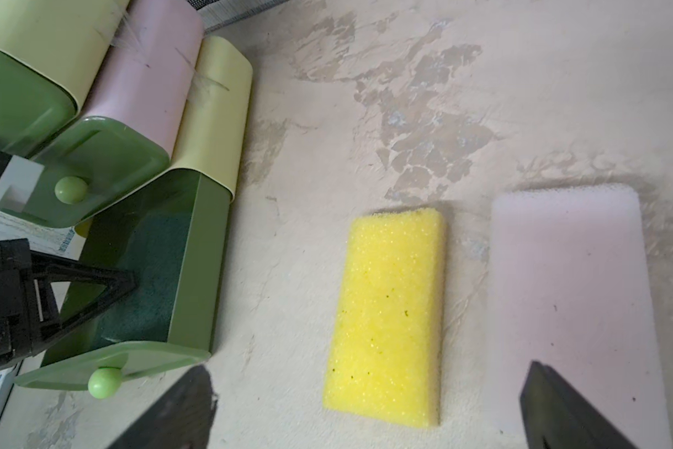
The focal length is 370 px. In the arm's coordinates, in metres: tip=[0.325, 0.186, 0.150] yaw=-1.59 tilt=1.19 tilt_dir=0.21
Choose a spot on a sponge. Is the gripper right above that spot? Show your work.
Sponge: at (383, 366)
Where the gripper would land: (501, 444)
Offset right in the image ~ -0.056 m
Offset up in the image ~ 0.036 m
Image right, in the arm's axes = (cos(yaw), sin(yaw)) = (cos(-1.59), sin(-1.59)) = (-0.019, -1.000)
Image up, in the arm's axes = (-sin(yaw), cos(yaw)) = (1.000, -0.019)
Move = offset right * image right + offset up * image up = -0.056 * (-0.019, -1.000) + 0.036 * (1.000, -0.019) = (0.037, 0.055) m
Target = tip + move = (0.325, 0.186) + (0.037, 0.055) = (0.362, 0.241) m
Distance to move = sqrt(0.037**2 + 0.055**2) = 0.066 m
Lined up (within 0.02 m)? 0.066 >= 0.02, so no
